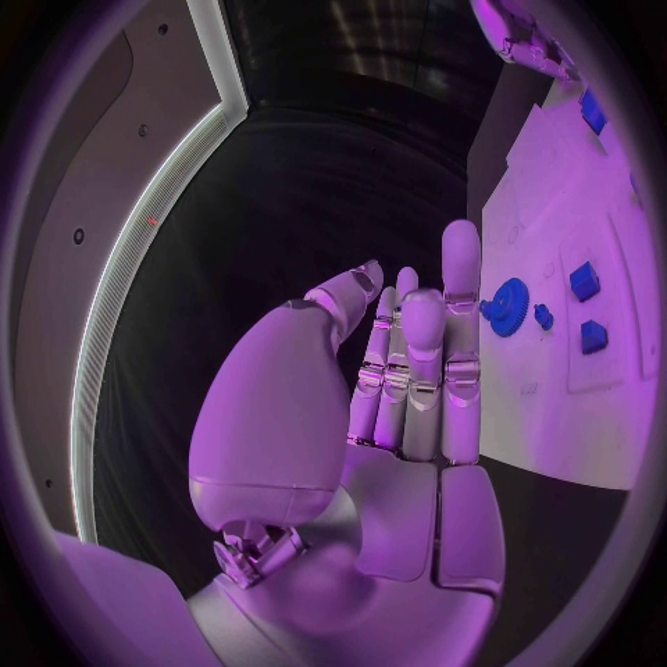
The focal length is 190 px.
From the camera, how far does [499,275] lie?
0.708 feet

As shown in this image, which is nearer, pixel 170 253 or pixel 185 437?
pixel 185 437

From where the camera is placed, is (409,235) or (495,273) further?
(409,235)

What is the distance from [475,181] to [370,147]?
1.979ft

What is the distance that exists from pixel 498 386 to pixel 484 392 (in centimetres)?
3.1

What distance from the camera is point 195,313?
68.7cm

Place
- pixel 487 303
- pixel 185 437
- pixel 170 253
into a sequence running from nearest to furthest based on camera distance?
pixel 487 303 < pixel 185 437 < pixel 170 253

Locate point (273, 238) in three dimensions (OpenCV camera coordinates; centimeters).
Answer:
(-25.3, -31.2, 69.9)

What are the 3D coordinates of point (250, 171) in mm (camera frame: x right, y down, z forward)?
(-444, -683, 788)

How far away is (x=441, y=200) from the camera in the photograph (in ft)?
2.193

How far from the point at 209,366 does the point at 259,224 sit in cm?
51.1

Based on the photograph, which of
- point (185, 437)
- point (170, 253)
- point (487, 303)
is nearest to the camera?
point (487, 303)

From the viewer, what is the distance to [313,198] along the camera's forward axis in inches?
28.07

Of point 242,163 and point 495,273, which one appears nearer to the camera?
point 495,273

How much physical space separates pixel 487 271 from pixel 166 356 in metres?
1.140

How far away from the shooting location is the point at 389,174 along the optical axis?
70.7 centimetres

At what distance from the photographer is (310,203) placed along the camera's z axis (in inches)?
27.94

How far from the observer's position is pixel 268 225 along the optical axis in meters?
0.712

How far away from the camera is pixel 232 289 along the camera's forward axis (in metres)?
0.683

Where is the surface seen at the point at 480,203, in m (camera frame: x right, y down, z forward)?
(0.326, -0.239, 0.315)

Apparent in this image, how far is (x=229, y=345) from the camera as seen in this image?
0.641 m

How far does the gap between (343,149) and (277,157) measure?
34.2 cm

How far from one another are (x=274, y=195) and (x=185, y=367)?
2.357 ft
